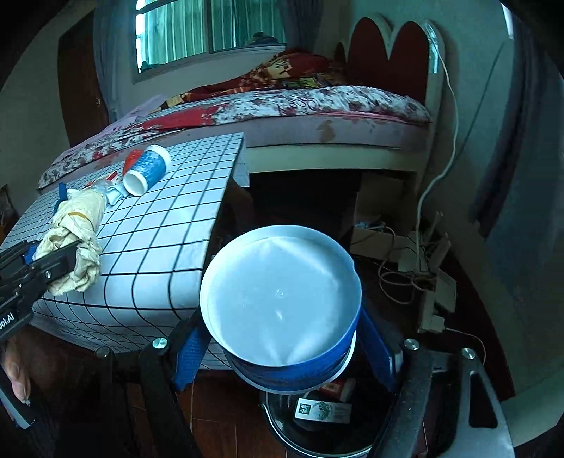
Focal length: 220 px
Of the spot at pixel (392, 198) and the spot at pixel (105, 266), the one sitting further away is the spot at pixel (392, 198).
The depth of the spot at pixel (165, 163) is 339 millimeters.
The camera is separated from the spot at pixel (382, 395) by 311 millimeters.
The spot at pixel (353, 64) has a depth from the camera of 1067 millimeters.
